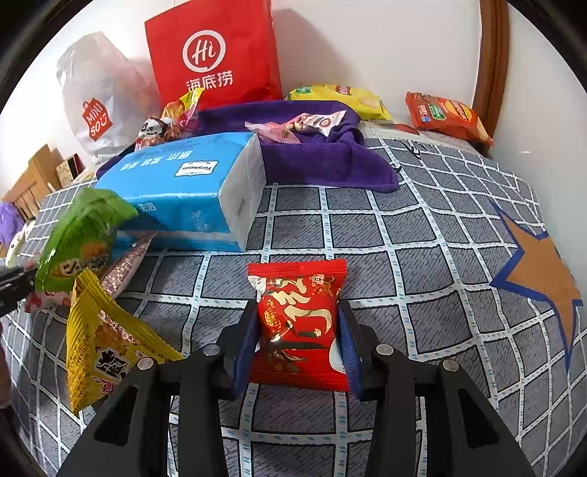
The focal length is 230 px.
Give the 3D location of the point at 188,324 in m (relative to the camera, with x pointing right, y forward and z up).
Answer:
(-0.066, 0.119, -0.045)

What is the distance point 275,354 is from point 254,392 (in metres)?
0.023

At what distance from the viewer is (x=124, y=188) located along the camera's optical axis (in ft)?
0.406

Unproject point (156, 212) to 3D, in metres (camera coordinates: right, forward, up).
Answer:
(-0.091, 0.124, 0.023)

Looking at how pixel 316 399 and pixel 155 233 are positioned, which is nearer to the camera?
pixel 316 399

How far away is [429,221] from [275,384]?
0.158m

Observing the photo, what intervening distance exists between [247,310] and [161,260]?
0.313 feet

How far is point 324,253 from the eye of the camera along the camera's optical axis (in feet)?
0.492

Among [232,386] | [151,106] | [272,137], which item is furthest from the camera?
[151,106]

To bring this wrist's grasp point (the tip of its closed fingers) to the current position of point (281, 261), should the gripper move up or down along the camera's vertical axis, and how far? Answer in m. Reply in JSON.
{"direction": "up", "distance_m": 0.029}

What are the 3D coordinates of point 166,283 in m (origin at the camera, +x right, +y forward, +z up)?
(-0.093, 0.138, -0.023)

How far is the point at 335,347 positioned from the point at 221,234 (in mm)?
93

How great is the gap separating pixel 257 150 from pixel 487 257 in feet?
0.672

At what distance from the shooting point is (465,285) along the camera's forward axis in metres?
0.121

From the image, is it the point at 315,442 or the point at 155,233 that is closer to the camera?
the point at 315,442

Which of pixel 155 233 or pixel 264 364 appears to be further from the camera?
pixel 155 233

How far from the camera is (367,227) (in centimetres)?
16.4

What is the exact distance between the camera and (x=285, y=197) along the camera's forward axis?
0.191 metres

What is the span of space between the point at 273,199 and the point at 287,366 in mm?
136

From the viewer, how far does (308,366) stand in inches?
3.60

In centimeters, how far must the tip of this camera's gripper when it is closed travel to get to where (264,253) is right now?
4.7

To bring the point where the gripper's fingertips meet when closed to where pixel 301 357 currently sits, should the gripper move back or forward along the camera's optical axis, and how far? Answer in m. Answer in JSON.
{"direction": "back", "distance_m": 0.037}

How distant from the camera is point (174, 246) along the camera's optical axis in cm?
15.3

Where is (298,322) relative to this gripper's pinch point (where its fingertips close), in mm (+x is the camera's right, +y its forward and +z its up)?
(-1, -32, 4)

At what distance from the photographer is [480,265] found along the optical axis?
13.0 cm

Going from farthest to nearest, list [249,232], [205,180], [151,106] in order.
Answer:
[151,106] → [249,232] → [205,180]

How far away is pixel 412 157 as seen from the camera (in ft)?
0.767
